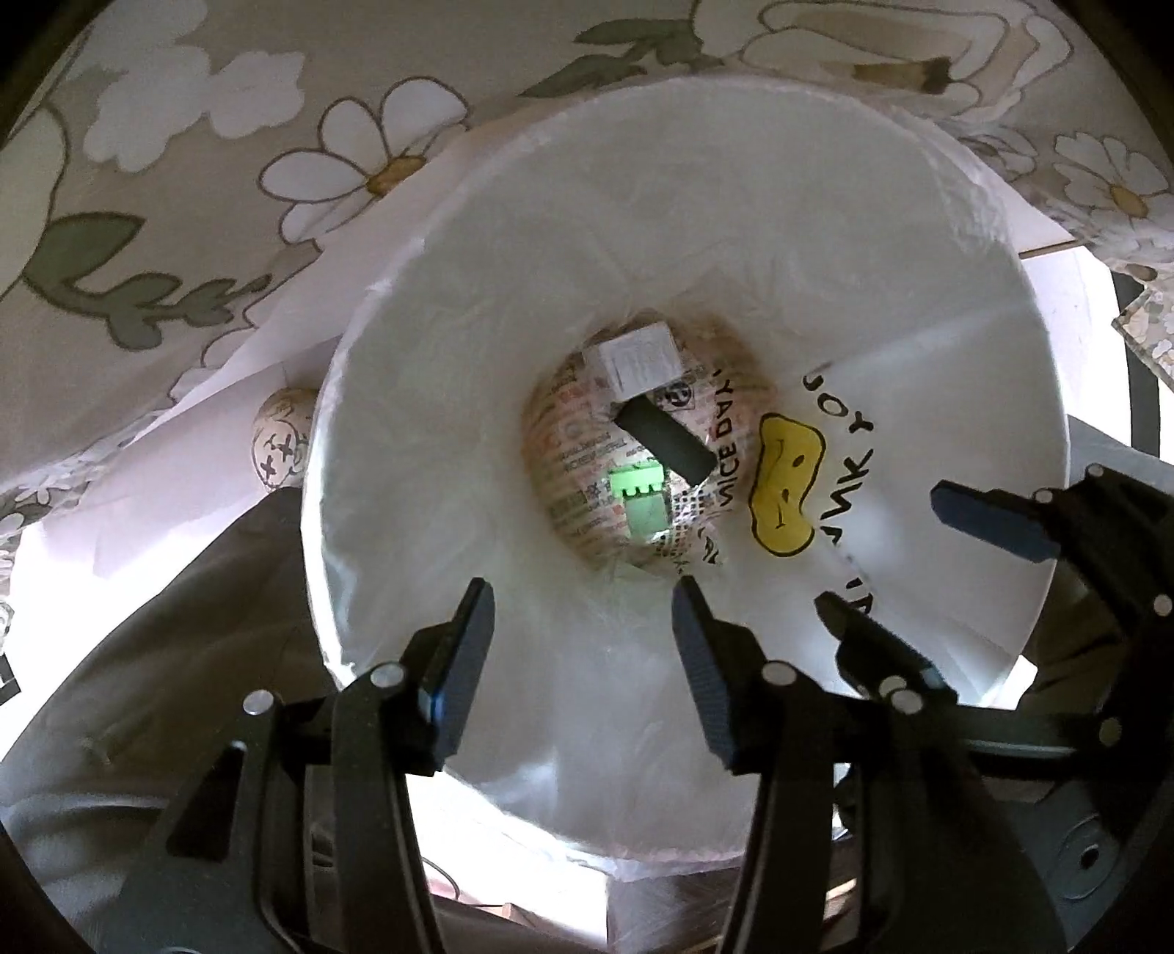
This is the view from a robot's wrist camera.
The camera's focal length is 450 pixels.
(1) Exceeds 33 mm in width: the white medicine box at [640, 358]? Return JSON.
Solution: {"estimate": true}
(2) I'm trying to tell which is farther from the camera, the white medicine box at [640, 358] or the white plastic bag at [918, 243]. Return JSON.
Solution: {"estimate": "white medicine box"}
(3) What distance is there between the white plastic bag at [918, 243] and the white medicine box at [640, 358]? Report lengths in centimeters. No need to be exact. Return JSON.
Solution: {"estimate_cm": 21}
